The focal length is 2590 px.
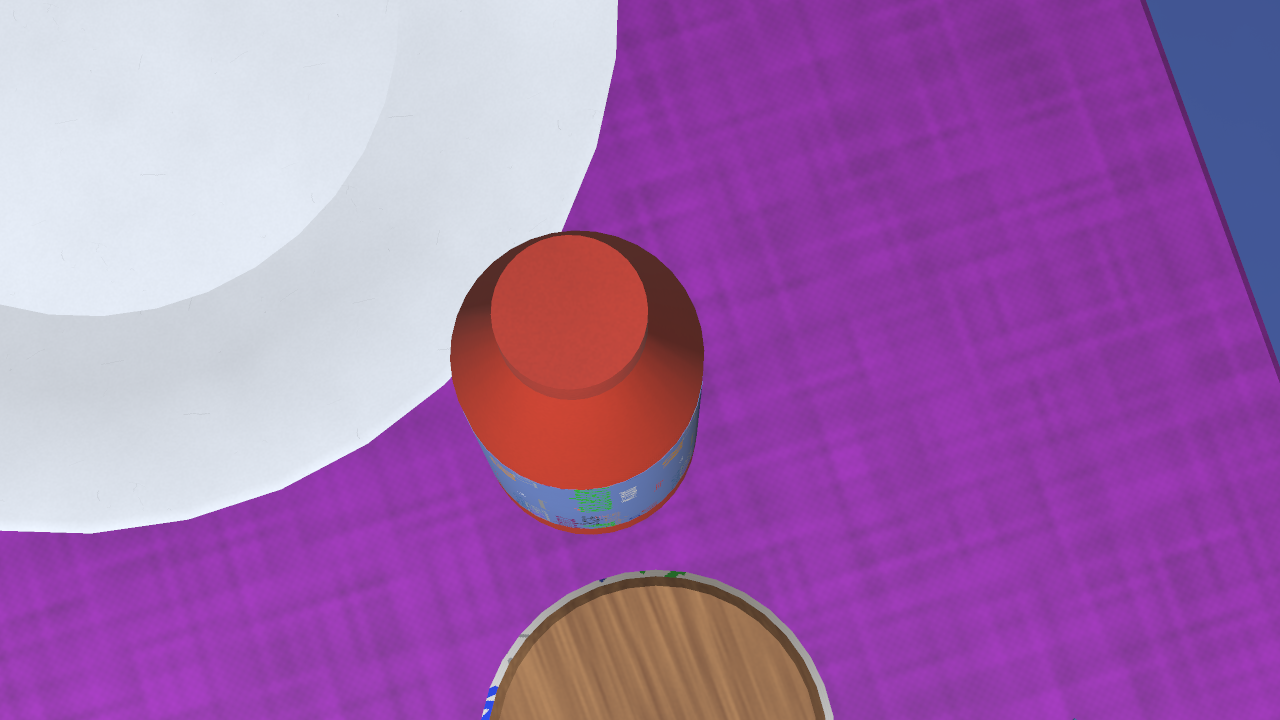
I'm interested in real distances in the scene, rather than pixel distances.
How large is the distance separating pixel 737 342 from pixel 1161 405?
107 millimetres

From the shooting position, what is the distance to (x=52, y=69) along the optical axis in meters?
0.661

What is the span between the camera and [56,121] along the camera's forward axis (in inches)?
25.93

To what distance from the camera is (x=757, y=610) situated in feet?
1.645

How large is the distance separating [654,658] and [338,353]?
16.9 centimetres

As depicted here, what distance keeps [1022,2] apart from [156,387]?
24.1cm

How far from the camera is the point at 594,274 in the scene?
1.622ft

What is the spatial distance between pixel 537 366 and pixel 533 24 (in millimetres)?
180

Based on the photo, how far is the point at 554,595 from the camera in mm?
642

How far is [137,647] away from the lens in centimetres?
64.0

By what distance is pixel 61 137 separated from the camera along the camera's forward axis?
25.90 inches

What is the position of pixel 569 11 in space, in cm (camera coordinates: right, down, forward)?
(-1.8, -8.7, 64.7)

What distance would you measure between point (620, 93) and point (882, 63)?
6.8 centimetres

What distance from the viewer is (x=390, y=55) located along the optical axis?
66.1 cm

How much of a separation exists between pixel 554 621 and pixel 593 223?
0.587 ft

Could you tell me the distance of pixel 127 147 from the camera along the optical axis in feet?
2.157

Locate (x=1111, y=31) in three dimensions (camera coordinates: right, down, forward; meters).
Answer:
(0.121, -0.084, 0.665)

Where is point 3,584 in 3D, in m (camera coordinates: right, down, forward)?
(-0.158, 0.056, 0.643)
